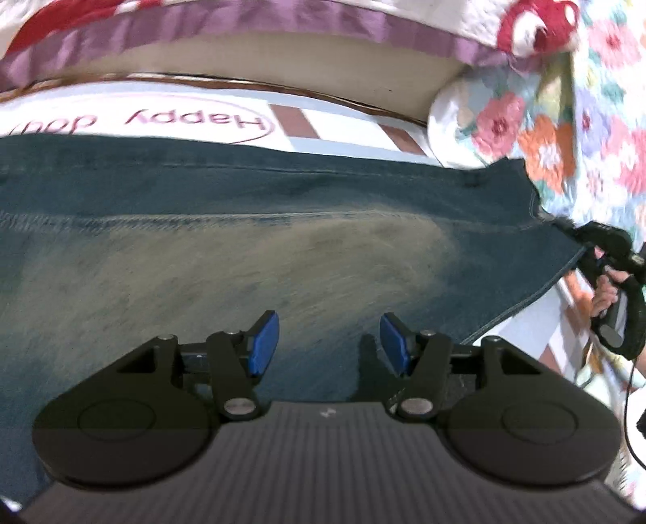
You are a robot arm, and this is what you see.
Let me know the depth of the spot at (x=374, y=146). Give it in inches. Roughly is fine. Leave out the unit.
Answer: 15
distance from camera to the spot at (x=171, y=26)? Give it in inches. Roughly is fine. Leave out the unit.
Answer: 9
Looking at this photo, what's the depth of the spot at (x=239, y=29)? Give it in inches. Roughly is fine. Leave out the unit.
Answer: 10
